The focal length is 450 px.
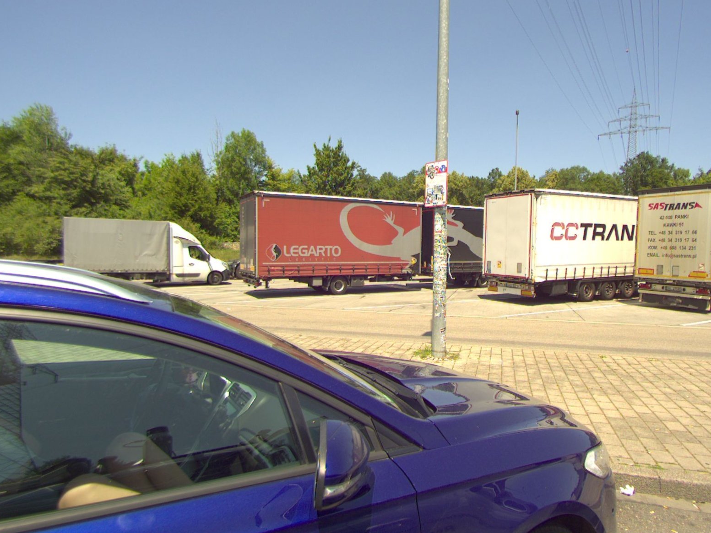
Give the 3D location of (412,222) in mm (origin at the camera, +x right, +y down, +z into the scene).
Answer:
(2636, -1958, 20737)

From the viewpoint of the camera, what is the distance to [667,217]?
14.8 meters

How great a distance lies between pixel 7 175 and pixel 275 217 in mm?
39829

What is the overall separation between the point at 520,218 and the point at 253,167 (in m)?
31.1

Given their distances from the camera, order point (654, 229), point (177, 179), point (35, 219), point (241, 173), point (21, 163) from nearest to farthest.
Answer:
1. point (654, 229)
2. point (35, 219)
3. point (177, 179)
4. point (241, 173)
5. point (21, 163)

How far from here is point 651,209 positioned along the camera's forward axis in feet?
50.0

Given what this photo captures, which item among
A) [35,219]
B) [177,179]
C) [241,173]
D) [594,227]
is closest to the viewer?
[594,227]

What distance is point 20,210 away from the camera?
36.4 metres

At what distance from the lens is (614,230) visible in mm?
17575

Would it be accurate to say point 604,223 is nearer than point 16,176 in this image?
Yes

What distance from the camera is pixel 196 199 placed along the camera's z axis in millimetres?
37436

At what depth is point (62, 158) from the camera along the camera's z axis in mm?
38113

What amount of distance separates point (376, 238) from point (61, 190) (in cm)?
2950

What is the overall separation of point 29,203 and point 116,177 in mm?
6794

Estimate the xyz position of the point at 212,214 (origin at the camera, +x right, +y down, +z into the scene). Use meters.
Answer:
(-11.92, -4.15, 38.55)

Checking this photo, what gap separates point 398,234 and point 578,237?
298 inches

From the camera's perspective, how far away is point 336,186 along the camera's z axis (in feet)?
145

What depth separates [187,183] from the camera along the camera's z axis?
38.0 metres

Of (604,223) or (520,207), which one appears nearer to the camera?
(520,207)

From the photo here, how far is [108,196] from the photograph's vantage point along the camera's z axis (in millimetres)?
39675

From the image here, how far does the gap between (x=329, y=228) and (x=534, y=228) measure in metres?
8.13

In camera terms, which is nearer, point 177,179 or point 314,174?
point 177,179

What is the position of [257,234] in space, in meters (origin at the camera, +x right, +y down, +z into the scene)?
(-3.76, -1.16, 17.58)
